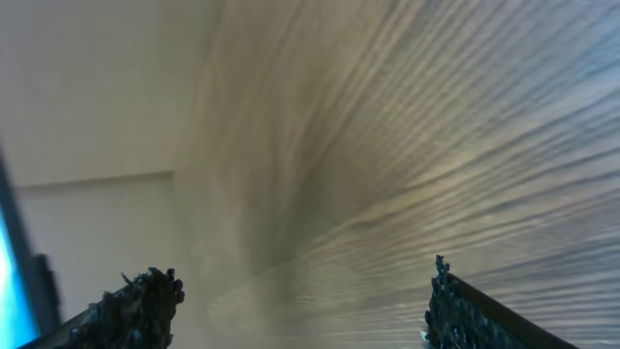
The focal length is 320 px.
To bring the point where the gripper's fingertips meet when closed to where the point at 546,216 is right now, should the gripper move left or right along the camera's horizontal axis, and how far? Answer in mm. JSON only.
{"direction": "right", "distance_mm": 130}

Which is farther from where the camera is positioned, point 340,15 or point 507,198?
point 340,15

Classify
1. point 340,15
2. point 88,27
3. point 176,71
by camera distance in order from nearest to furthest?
point 340,15
point 88,27
point 176,71

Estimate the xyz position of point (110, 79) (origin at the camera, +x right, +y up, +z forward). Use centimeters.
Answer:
(-33.1, 15.7, 52.6)

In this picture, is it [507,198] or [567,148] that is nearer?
[567,148]

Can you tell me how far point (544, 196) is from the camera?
0.168 m

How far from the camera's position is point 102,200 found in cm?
84.4

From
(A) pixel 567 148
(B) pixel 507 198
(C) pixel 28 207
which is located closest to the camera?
(A) pixel 567 148

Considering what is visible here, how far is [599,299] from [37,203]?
1.006 meters

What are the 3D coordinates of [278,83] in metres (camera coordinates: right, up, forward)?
(-0.034, 0.105, 0.371)

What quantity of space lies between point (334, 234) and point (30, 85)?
0.522 meters

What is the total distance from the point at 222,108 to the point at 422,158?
0.387 meters

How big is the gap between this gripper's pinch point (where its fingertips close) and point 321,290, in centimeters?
28.4

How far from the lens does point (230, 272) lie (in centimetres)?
61.9

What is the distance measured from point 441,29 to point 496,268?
0.155 meters

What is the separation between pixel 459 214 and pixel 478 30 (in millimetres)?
114

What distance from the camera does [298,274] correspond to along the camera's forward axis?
15.64 inches

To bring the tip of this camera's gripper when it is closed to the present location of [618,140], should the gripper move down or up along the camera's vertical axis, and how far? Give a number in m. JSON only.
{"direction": "up", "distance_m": 0.050}

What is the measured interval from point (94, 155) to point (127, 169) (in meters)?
0.104

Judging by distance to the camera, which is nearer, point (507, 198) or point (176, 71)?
point (507, 198)

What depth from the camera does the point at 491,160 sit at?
18.7cm

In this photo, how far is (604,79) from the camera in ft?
0.468

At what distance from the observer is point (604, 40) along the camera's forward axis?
14.1cm

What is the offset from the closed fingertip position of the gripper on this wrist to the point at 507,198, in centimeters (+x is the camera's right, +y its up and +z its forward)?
(11.8, 2.0, 8.8)

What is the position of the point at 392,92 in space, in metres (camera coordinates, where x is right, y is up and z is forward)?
(0.065, 0.061, 0.239)

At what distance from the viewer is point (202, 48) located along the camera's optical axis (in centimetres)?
53.7

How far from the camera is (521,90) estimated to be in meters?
0.169
